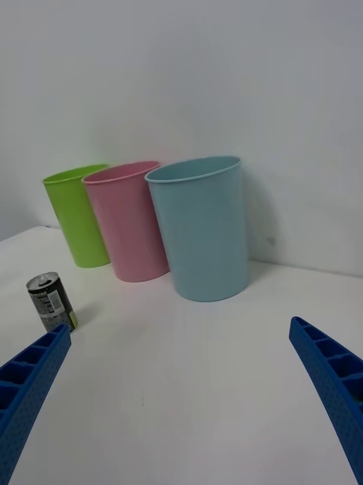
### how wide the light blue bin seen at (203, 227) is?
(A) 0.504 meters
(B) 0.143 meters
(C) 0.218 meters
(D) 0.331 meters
B

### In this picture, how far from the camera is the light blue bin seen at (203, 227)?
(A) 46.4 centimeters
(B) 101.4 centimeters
A

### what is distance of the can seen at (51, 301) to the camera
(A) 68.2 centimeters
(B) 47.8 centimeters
B

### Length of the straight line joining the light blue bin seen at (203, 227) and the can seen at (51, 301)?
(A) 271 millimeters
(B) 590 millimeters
A

